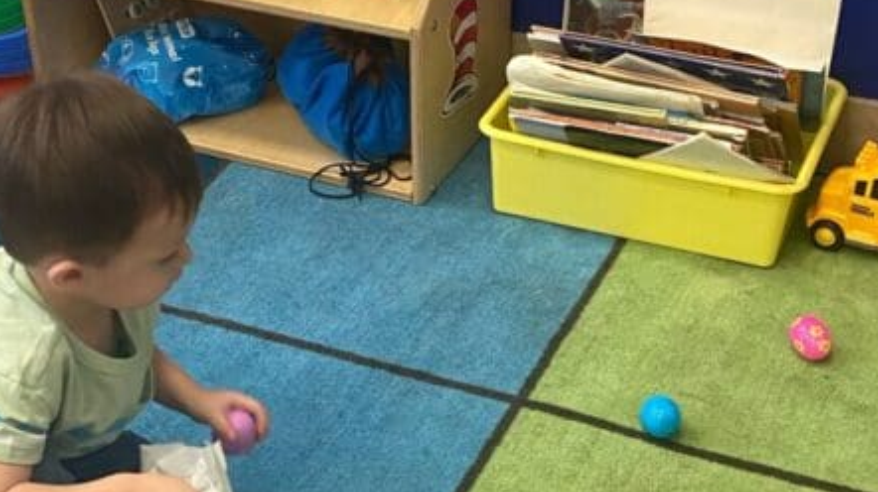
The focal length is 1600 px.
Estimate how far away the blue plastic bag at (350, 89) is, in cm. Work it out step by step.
Edge pixels: (344, 34), (344, 162)
True span ≈ 19.5 cm
Span in the image = 162 − 34 = 128 px
Depth = focal length × true span / span in the image = 1600 × 19.5 / 128 = 243.8 cm
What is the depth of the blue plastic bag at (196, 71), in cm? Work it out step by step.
Edge pixels: (105, 73), (256, 37)
True span ≈ 24.6 cm
Span in the image = √((256 − 105)² + (73 − 37)²) = 155 px
Depth = focal length × true span / span in the image = 1600 × 24.6 / 155 = 253.9 cm
